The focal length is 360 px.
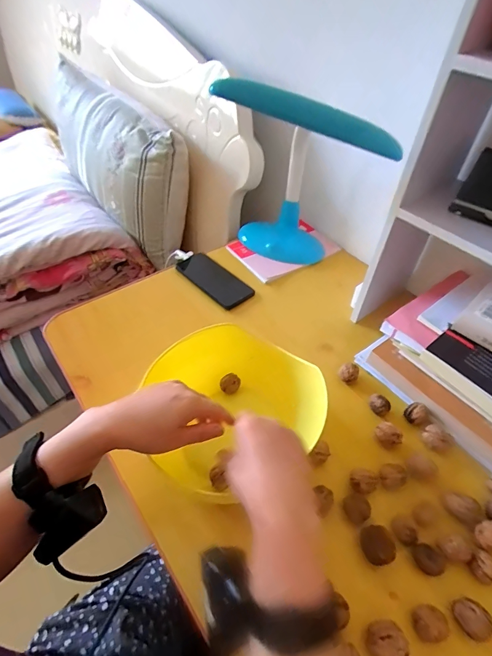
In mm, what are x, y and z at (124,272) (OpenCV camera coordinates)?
(-326, -148, 967)

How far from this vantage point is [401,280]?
2.212ft

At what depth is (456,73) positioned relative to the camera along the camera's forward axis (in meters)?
0.37

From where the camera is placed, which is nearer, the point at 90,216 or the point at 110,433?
the point at 110,433

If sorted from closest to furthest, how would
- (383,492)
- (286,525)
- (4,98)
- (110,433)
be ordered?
(286,525)
(110,433)
(383,492)
(4,98)

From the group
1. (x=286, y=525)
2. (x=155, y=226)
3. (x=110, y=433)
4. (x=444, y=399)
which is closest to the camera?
(x=286, y=525)

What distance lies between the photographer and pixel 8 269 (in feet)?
2.56

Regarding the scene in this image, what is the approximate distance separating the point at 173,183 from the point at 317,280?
39.5 cm

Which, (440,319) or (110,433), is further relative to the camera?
(440,319)

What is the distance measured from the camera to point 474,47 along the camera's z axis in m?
0.36

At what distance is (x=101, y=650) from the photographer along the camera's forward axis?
1.454 feet

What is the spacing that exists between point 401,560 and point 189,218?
2.576 feet

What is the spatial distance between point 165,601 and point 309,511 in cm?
35.9

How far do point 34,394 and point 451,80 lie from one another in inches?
40.34

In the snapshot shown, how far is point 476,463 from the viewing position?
462 millimetres

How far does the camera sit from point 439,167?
464 mm

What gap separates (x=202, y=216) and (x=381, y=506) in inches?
27.75

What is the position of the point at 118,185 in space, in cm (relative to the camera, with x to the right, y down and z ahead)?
(-30.3, -33.8, 85.5)

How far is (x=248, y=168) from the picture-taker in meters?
0.73

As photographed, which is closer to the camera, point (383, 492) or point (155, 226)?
point (383, 492)

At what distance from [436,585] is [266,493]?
0.26m

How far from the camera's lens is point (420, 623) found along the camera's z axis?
1.114ft

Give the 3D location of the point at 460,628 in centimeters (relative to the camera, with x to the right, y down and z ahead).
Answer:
(20.9, 29.1, 35.0)
